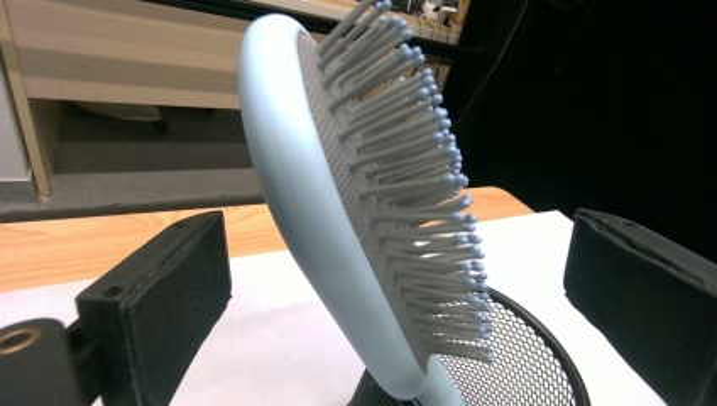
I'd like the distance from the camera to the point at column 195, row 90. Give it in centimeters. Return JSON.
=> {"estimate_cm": 121}
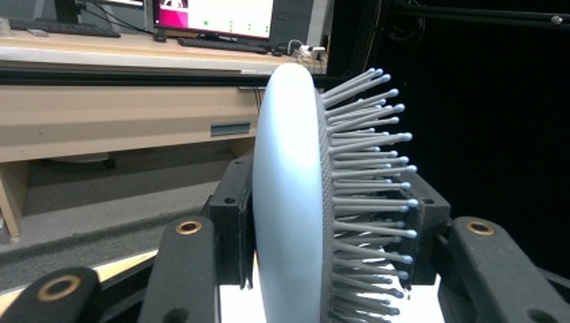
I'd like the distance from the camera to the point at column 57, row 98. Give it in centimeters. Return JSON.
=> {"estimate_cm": 104}
